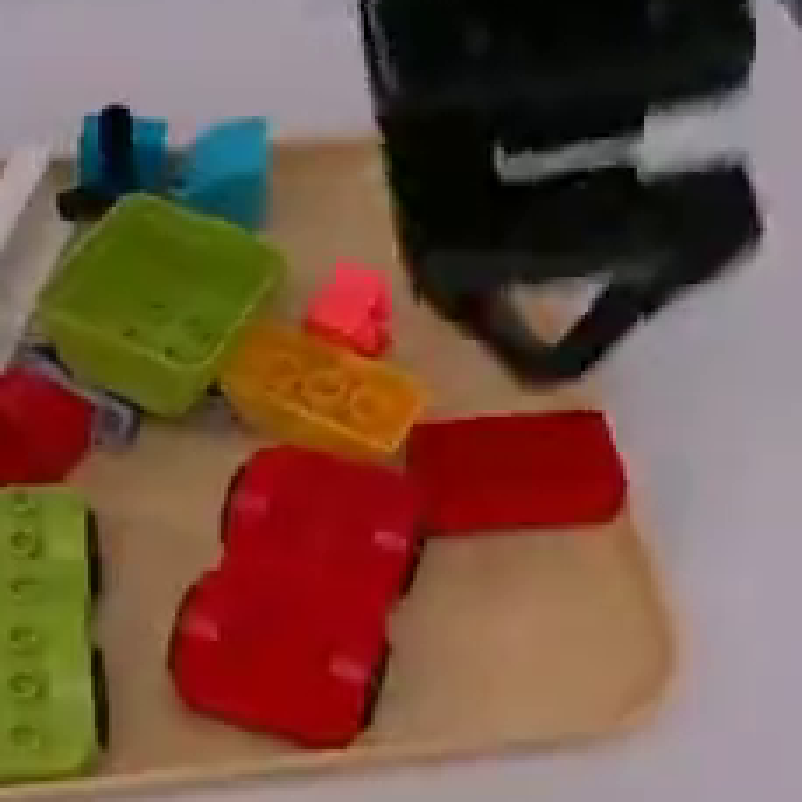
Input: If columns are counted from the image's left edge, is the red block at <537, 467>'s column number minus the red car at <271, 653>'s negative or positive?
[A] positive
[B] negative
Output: [A]
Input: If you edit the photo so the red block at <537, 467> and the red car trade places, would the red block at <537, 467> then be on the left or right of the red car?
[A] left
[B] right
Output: [A]
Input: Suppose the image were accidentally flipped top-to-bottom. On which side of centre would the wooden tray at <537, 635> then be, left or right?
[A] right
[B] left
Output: [A]
